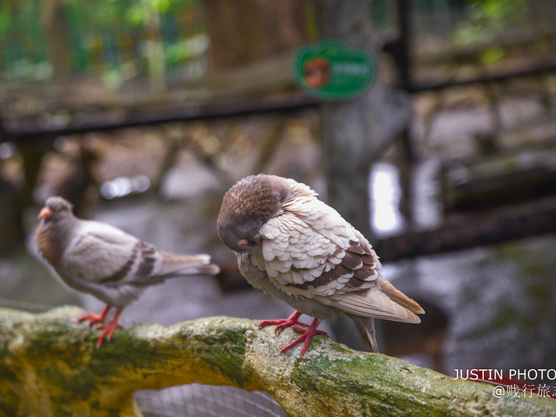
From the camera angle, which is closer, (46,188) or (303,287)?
(303,287)

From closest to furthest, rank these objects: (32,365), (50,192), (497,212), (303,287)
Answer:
(303,287) < (32,365) < (497,212) < (50,192)

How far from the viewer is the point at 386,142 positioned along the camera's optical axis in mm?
2828

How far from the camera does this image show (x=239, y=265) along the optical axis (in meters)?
1.56

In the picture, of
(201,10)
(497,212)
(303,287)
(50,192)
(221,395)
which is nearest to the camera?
(303,287)

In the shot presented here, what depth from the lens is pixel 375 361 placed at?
146cm

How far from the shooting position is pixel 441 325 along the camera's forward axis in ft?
11.1

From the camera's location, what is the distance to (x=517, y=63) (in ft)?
26.0

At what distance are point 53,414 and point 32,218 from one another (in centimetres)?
354

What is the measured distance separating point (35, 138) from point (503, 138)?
476cm

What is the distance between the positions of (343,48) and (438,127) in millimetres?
6044

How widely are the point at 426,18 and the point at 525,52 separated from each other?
8.63 ft

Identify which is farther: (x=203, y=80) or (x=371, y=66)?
(x=203, y=80)

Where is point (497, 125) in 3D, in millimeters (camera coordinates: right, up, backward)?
(2987, 1127, -7138)

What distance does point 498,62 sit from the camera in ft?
26.4

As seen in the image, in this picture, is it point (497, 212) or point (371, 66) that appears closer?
point (371, 66)

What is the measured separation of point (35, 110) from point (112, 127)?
534cm

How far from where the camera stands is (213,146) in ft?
21.3

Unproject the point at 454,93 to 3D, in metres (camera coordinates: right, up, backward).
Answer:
(2.94, 1.91, -8.72)

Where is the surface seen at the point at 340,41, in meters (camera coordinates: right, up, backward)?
(0.31, 0.82, -2.59)

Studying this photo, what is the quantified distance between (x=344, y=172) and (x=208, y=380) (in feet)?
4.33

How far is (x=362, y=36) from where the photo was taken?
2.63 m

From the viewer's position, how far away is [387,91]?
2815 millimetres
